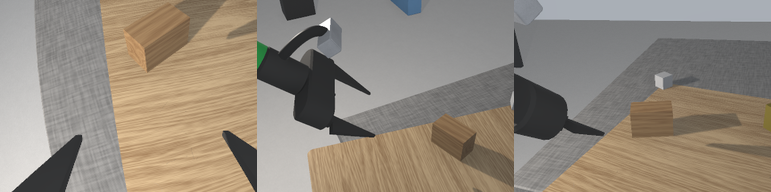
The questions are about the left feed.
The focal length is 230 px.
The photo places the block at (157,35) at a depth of 22 cm.
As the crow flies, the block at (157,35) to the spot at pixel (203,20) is 10 cm.
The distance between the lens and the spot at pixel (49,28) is 31 cm.
